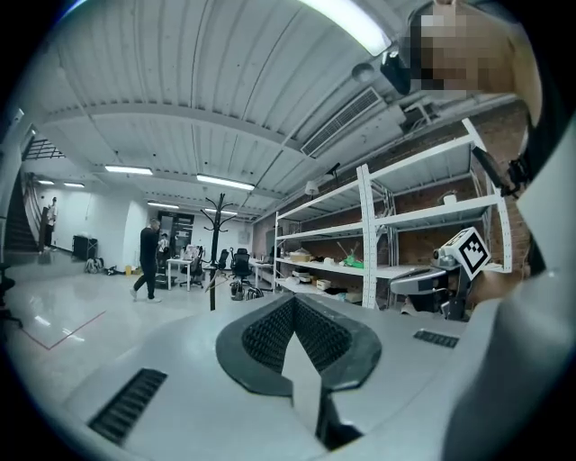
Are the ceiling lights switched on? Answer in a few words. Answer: Yes, they are lit.
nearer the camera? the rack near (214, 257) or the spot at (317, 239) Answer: the rack near (214, 257)
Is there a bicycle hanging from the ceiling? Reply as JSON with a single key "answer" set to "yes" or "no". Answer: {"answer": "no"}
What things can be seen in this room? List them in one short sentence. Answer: There are white shelves, a dark coat stand, office chairs, desks, ceiling lights, a person in dark clothes and a black-and-white square marker.
